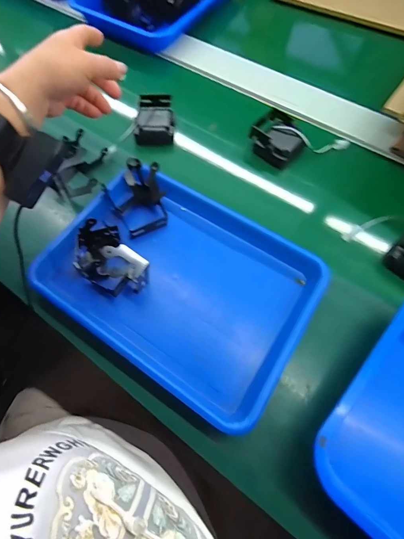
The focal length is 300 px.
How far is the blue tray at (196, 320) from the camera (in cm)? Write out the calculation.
Endpoints: (83, 209), (287, 364)
Actual size ≈ 34.7 cm
Size in the image = √((287 - 83)² + (364 - 209)²) = 256 px
Distance from the camera = focal length × actual size / size in the image = 300 × 34.7 / 256 = 40.7 cm
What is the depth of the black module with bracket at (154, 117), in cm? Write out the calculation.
Endpoints: (154, 94), (154, 146)
Actual size ≈ 9.3 cm
Size in the image = 146 - 94 = 52 px
Distance from the camera = focal length × actual size / size in the image = 300 × 9.3 / 52 = 53.7 cm
